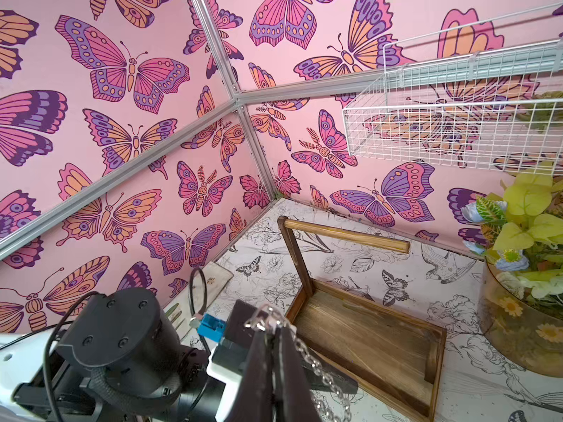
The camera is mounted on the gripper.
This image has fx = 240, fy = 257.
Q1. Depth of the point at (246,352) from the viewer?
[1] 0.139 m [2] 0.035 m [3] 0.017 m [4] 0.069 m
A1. 1

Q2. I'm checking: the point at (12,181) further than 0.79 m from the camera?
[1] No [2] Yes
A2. 1

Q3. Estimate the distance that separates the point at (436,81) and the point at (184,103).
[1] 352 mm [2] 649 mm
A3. 2

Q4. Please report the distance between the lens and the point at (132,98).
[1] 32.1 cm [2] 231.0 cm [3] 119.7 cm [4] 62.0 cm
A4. 4

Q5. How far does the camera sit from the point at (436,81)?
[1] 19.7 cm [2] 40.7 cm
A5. 2

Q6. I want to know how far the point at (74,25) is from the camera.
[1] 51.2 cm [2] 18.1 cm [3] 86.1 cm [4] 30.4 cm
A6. 1

